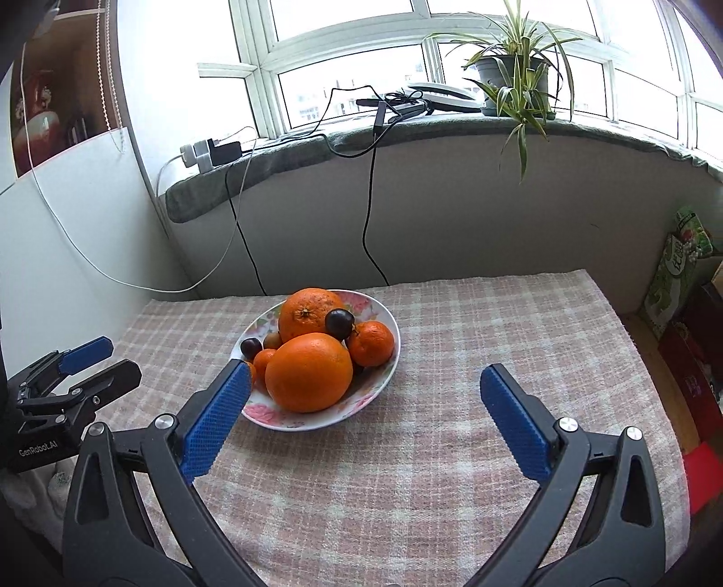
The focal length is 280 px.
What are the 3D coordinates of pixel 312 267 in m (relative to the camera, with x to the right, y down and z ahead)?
(-0.096, -0.035, 0.520)

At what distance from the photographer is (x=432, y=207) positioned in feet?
1.41

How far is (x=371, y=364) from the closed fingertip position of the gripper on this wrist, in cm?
10.5

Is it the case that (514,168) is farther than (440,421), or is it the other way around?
(514,168)

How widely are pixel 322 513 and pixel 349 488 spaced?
0.097 feet

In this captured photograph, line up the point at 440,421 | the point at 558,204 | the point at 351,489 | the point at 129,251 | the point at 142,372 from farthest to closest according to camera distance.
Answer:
the point at 129,251 → the point at 558,204 → the point at 142,372 → the point at 440,421 → the point at 351,489

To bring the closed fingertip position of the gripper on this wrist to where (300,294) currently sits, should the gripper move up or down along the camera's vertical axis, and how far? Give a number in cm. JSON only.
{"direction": "up", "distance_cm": 2.7}

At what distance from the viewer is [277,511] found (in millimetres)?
157

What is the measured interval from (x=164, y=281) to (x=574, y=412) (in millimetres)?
766

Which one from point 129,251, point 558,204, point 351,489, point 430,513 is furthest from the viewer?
point 129,251

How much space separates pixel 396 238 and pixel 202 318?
0.35m

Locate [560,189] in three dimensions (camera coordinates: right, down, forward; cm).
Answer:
(33.3, -16.2, 36.6)

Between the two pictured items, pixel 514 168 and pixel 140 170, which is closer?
pixel 514 168

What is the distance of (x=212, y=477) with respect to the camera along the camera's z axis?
183mm

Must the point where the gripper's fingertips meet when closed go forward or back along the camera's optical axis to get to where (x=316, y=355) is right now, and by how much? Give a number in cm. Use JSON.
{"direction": "forward", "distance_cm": 7.5}

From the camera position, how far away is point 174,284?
575 millimetres

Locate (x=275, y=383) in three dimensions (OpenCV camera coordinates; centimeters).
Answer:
(-7.0, 7.8, 20.5)

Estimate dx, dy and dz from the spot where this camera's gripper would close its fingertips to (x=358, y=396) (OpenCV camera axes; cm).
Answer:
(-0.6, 5.6, 8.8)

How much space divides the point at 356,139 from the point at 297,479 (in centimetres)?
43.0

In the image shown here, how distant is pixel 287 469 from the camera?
0.628 ft

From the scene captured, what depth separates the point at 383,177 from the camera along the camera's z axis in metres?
0.41

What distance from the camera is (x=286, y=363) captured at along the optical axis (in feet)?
0.67

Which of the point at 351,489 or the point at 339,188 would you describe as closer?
the point at 351,489

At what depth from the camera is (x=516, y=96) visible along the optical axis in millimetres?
236

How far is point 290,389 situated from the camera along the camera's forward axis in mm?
199

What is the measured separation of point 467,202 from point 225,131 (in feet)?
2.90
